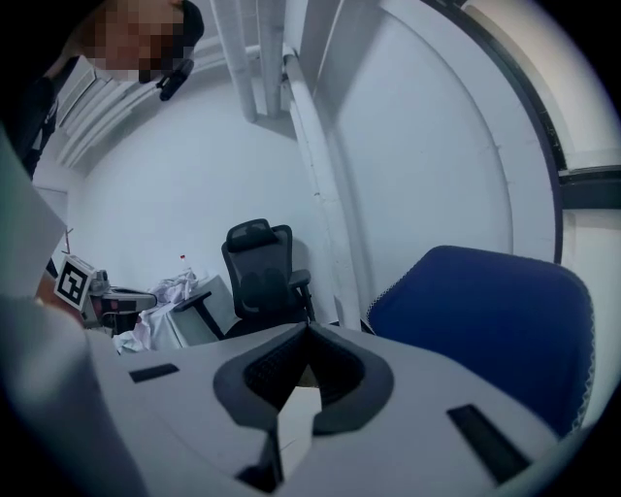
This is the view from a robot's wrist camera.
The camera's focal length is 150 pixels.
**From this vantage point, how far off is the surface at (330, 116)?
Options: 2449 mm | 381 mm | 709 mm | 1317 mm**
709 mm

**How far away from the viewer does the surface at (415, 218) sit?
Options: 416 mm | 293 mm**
416 mm

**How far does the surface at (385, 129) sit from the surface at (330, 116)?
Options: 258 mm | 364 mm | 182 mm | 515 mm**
515 mm

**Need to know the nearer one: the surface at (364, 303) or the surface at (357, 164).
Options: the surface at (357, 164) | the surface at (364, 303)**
the surface at (357, 164)

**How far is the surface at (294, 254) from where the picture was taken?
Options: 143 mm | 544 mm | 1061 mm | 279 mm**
1061 mm

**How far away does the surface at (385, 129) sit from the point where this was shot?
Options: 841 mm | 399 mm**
399 mm

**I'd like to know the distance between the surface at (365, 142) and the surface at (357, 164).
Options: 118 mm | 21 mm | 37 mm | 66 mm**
118 mm

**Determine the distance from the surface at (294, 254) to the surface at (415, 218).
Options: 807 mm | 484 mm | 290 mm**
807 mm

